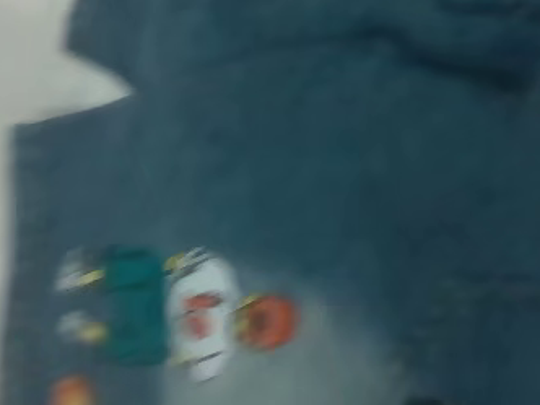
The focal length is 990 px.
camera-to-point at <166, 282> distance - 45.5cm
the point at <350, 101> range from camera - 40.3cm
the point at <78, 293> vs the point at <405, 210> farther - The point at <78, 293>
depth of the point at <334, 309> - 39.8cm
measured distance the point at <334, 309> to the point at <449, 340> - 5.3cm
